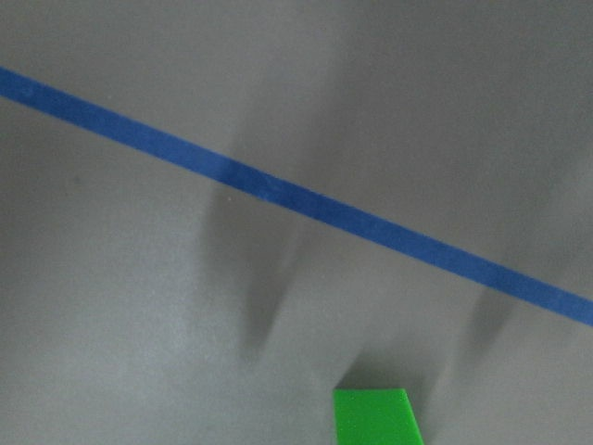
Input: What's the z-distance of pixel (7, 272) from the camera? Report lengths in centimeters. Digits only.
Output: 17.9
Input: What is the direct line distance between pixel (449, 432) and pixel (157, 262)? Report lengths in centimeters. Digits only.
Output: 15.2
Input: What's the z-distance of pixel (157, 262) from the camera? Report lengths in centimeters. Digits only.
Output: 17.7
Input: What's the distance from my viewpoint to pixel (323, 336)? Report lengths in centimeters. Digits only.
Output: 18.5
